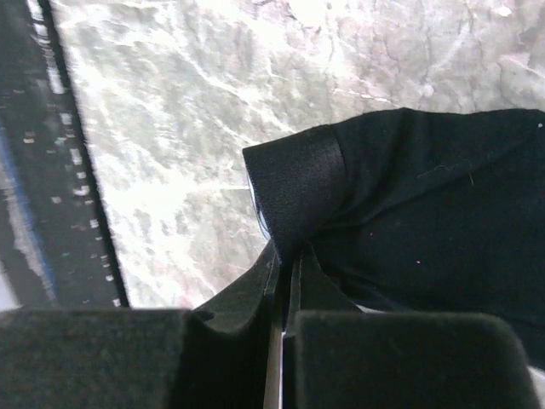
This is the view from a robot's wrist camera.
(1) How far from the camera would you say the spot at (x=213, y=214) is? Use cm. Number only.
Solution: 19.2
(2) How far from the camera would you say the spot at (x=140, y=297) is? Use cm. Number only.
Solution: 24.9
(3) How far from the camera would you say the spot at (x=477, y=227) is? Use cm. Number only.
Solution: 12.8
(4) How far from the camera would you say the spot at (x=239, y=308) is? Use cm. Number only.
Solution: 8.1
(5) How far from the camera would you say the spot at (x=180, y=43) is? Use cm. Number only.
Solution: 16.1
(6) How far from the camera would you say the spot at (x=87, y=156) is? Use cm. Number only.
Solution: 21.5
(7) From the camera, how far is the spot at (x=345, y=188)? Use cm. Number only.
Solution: 12.4
